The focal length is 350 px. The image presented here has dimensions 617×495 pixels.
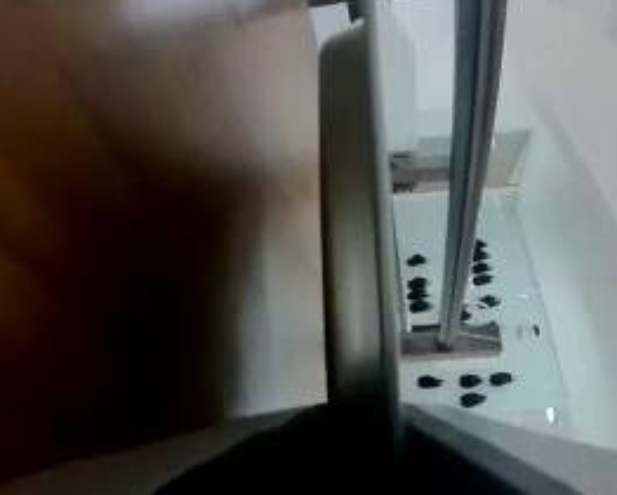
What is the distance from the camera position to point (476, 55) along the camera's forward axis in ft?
1.578

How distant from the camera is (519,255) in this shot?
3.668 m

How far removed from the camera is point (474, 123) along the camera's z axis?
22.76 inches

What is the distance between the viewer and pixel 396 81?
205.5 centimetres

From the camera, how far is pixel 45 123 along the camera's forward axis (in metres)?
0.087

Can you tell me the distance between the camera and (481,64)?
1.609 ft

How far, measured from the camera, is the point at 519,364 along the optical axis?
10.460 feet

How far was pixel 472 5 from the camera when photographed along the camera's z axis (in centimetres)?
42.6

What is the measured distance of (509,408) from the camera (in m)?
3.038
